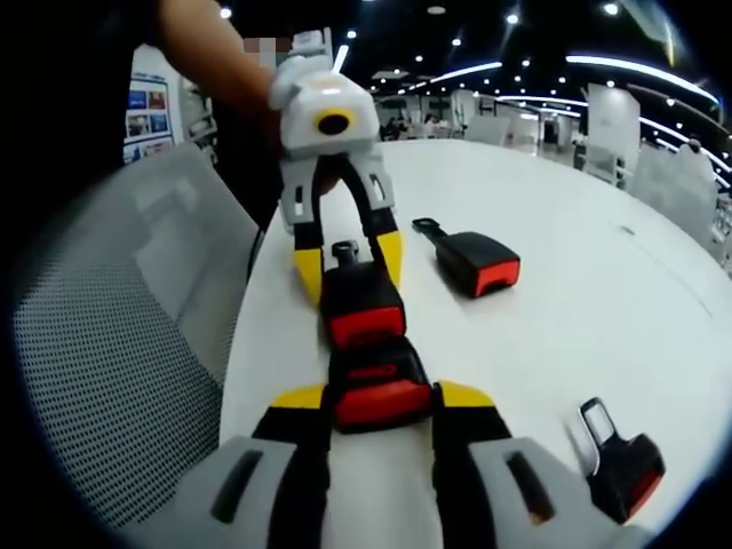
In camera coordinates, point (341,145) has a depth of 16.9cm.
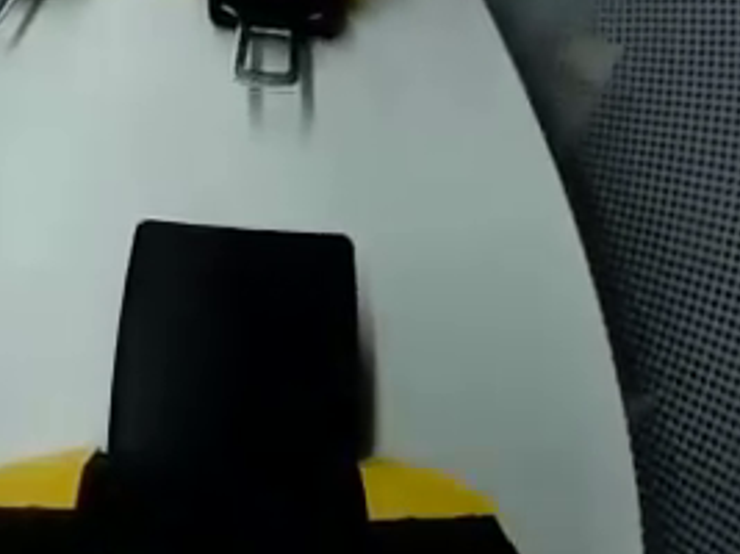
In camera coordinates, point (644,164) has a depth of 19.8cm.
